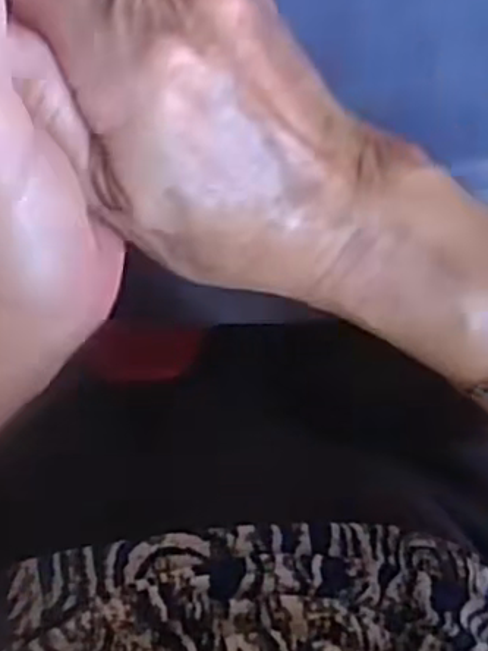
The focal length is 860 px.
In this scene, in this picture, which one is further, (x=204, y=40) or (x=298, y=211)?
(x=298, y=211)

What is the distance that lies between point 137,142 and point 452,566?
0.629 ft

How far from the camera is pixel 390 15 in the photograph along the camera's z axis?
0.32 m

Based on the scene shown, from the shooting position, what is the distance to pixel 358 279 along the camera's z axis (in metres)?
0.24

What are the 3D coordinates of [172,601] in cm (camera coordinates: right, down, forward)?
(-2.1, 8.1, 24.9)

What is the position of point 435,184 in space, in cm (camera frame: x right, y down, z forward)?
(5.3, -3.9, 24.3)

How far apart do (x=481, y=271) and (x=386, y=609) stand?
4.30 inches

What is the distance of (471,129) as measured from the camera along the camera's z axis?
32.9 centimetres

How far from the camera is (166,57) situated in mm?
188

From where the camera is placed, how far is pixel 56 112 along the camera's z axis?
19.5 cm

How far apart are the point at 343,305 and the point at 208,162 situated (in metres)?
0.06

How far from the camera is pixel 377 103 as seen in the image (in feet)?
1.05

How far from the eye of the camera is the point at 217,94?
199mm

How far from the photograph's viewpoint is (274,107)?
0.699 feet

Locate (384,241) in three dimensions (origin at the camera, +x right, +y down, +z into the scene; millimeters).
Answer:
(39, -23, 239)

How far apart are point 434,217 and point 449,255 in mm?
11

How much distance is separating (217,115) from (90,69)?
0.100 feet

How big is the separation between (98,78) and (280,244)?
0.212ft

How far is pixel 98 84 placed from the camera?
191 mm
